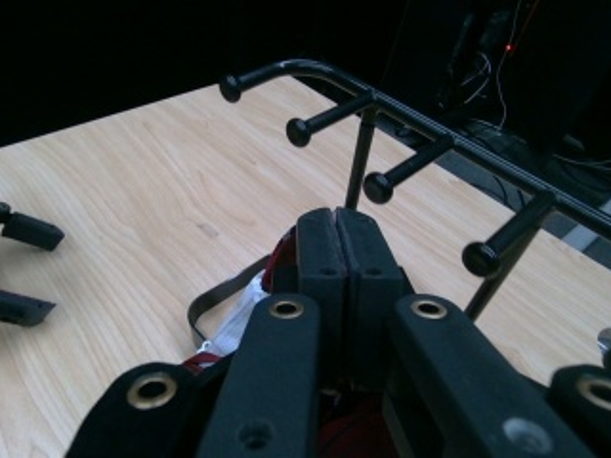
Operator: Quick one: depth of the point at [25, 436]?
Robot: 0.247 meters.
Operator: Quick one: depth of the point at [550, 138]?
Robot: 1.419 meters.
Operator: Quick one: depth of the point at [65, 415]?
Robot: 0.259 meters.
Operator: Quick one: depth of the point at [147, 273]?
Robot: 0.342 meters.
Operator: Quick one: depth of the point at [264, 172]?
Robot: 0.451 meters.
